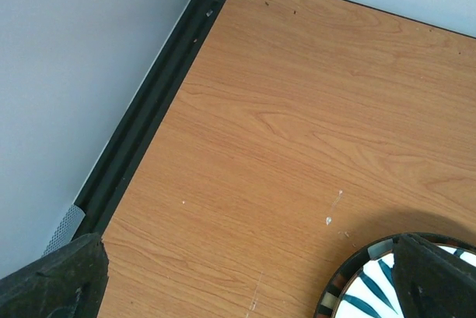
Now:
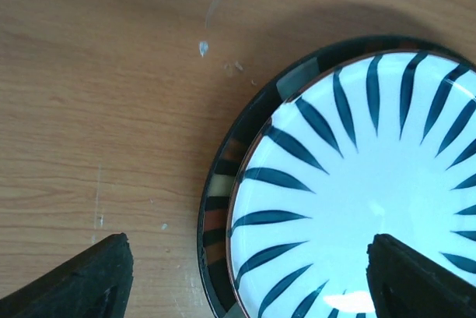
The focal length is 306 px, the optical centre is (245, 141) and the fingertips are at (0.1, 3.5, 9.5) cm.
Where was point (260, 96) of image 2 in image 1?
[358, 253]
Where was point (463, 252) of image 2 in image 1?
out of view
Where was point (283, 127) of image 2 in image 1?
[369, 275]
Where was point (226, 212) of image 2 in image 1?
out of view
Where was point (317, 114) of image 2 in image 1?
[391, 272]
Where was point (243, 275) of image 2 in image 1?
out of view
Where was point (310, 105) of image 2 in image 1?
[387, 265]
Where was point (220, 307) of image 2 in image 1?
out of view
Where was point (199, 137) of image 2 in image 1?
[318, 270]
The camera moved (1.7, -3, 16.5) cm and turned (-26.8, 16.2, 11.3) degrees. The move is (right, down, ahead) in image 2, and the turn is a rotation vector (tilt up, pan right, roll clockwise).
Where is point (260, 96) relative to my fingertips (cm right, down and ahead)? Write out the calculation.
Same point in image 1: (358, 253)
Lens distortion: small
With the camera's turn undone = (358, 253) rotated by (26.8, -16.2, -11.3) degrees = (267, 89)
Shift in x = 267 − 260 = 7 px, too small to triangulate
Depth by eye ≈ 15.6 cm
Right of the camera = (x − centre x) × depth ÷ focal length = (260 − 245) × 15.6 ÷ 306 = 0.8 cm
Down from the camera = (y − centre y) × depth ÷ focal length = (96 − 141) × 15.6 ÷ 306 = -2.3 cm
Offset = (right, down, depth) − fingertips = (0.8, -2.3, 15.6) − (0.1, 3.5, 9.5) = (0.7, -5.8, 6.1) cm
Would the fingertips close on that exact spot? no
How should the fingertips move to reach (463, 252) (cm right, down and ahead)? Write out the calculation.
Same point in image 1: out of view, so can't triangulate
Depth by eye ≈ 20.5 cm
Right of the camera ≈ 14.8 cm
Down from the camera ≈ 7.5 cm
Offset = (right, down, depth) − fingertips = (14.8, 7.5, 20.5) − (0.1, 3.5, 9.5) = (14.7, 4.0, 11.0) cm
Would the fingertips close on that exact spot? no
